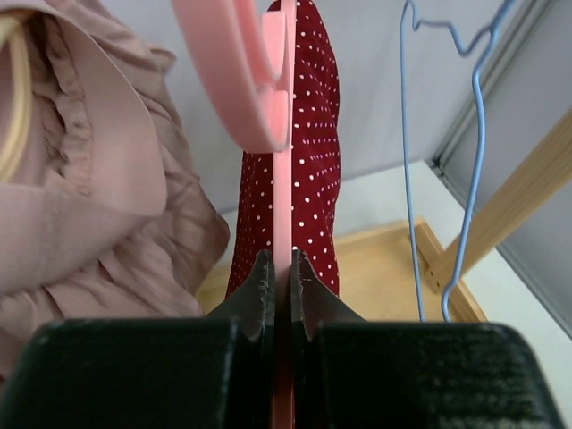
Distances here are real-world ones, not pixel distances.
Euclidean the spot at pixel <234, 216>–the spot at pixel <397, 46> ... 422 millimetres
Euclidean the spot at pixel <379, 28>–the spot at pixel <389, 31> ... 22 millimetres
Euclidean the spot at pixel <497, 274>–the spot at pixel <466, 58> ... 416 millimetres
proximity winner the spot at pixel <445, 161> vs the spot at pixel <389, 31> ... The spot at pixel <389, 31>
